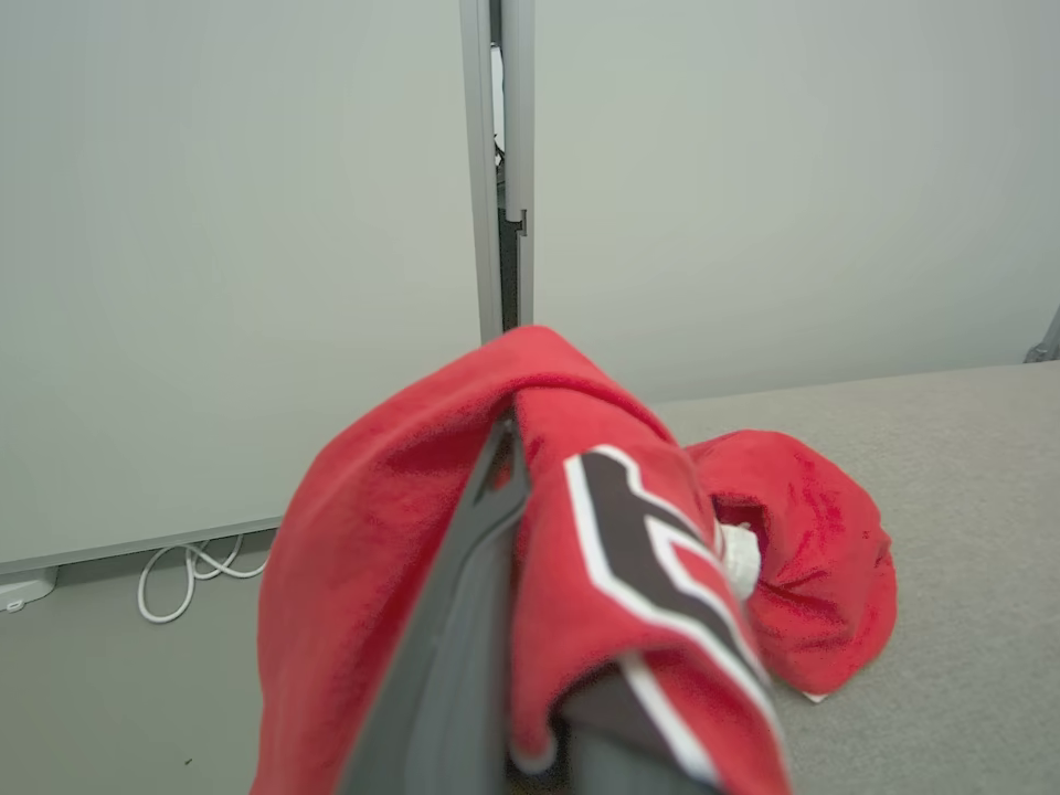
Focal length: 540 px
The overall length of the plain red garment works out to 12.8 cm.
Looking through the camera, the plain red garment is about 25.3 cm away.
